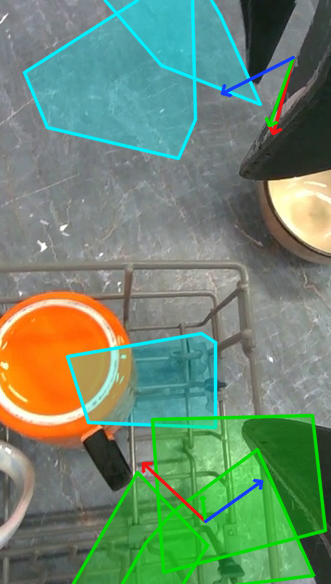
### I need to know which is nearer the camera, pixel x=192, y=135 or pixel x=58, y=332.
pixel x=58, y=332

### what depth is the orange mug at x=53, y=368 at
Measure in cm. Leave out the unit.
23.9

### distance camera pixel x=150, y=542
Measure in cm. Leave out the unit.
33.1

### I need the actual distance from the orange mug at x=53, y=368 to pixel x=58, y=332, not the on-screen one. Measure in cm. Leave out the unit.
2.0

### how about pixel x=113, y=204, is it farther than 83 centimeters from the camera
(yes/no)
No

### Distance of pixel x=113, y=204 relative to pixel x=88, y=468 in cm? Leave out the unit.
23.2

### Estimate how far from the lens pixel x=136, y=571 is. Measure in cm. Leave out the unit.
32.4

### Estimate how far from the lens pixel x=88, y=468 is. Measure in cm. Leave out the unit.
34.9

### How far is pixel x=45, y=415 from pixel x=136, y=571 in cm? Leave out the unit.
18.1

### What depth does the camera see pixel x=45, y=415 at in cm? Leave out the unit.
22.7

